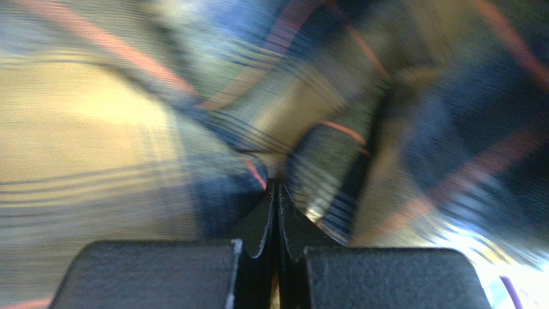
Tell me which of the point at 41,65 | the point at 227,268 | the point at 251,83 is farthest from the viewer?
the point at 251,83

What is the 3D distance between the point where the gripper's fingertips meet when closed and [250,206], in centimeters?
2.6

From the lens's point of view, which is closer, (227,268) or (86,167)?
(227,268)

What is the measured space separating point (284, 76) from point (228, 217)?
0.073 m

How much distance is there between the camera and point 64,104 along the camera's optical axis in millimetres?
109

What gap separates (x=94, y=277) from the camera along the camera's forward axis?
3.1 cm

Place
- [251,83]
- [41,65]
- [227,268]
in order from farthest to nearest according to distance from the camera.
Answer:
[251,83] → [41,65] → [227,268]

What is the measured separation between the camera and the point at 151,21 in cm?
11.1

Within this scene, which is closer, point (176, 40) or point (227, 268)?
point (227, 268)

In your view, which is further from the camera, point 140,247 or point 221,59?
point 221,59

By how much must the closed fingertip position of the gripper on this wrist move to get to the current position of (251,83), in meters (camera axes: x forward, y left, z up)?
(-0.015, 0.012, 0.054)

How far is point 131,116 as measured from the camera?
117 mm

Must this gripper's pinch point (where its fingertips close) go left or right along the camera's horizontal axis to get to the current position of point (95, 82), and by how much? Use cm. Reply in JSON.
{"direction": "left", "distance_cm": 7.3}

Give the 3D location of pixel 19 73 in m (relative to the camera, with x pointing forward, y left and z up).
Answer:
(0.100, 0.094, 0.030)

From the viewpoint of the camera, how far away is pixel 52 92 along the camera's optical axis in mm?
106

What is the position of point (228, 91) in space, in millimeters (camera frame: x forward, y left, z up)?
(131, 24, 31)

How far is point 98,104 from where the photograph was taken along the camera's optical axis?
4.45 inches

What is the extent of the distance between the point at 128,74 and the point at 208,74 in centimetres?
3.3

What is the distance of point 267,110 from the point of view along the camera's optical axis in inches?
5.38

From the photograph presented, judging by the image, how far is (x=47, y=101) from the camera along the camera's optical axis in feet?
0.349

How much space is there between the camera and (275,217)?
0.104 meters

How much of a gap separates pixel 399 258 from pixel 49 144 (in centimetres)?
13.0

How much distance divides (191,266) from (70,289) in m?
0.014

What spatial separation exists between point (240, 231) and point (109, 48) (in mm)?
88

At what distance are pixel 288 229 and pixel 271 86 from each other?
7.6 centimetres

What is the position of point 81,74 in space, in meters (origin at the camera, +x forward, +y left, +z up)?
(0.108, 0.077, 0.033)
